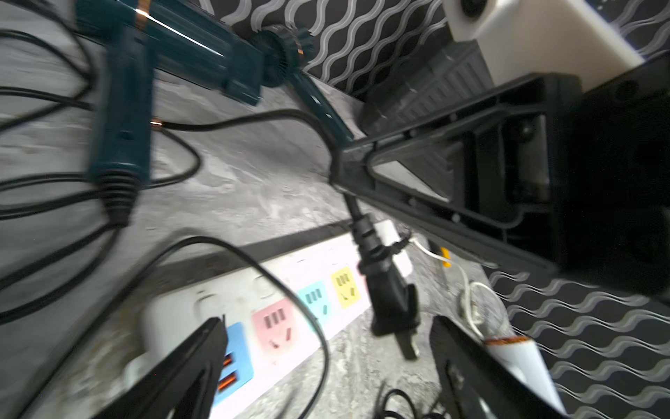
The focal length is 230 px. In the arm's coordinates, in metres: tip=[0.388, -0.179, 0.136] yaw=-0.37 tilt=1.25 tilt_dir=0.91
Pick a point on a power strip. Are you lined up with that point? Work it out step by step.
Power strip: at (273, 341)
Going straight down, the gripper lands at: (234, 356)
Gap right in the image ≈ 0.026 m
Gap up in the image ≈ 0.011 m
Image right, in the arm's axes = (cos(yaw), sin(yaw)) = (cos(-0.37), sin(-0.37)) = (0.932, -0.362)
Image up, in the arm's axes = (-sin(yaw), cos(yaw)) = (0.362, 0.932)
Move = gap right × image right + gap up × image up = 0.026 × (0.932, -0.362) + 0.011 × (0.362, 0.932) = (0.028, 0.001) m
Goal = tip + move = (0.388, -0.179) + (0.028, 0.001) = (0.416, -0.178) m
Length of the move = √(0.028² + 0.001²) = 0.028 m
Lined up (within 0.02 m)? 0.028 ≥ 0.02, so no
